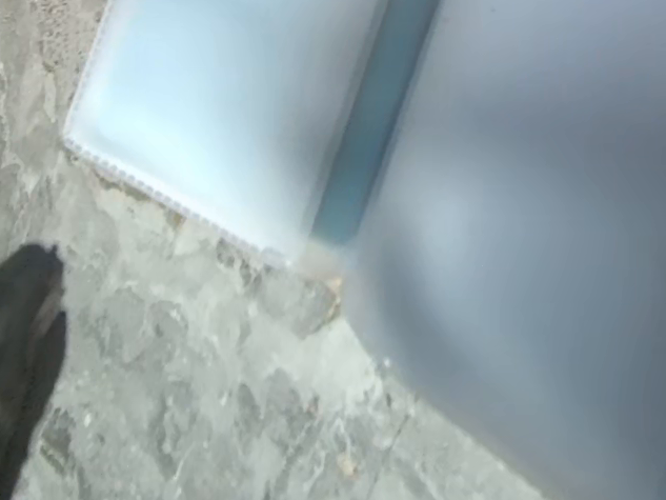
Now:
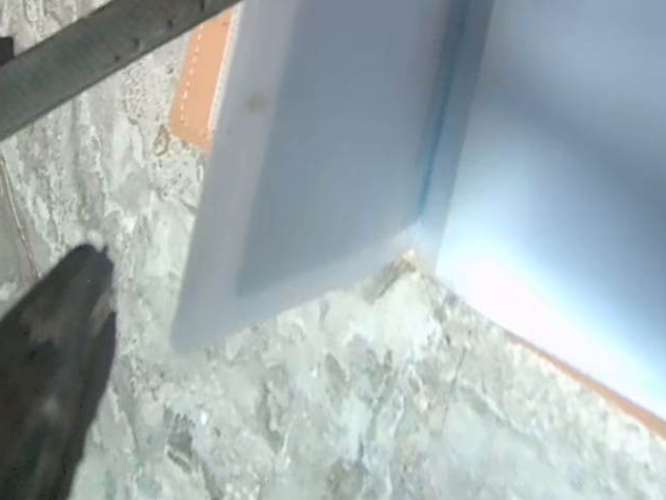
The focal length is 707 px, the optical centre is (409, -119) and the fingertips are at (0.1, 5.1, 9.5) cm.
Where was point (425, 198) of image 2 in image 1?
[358, 228]
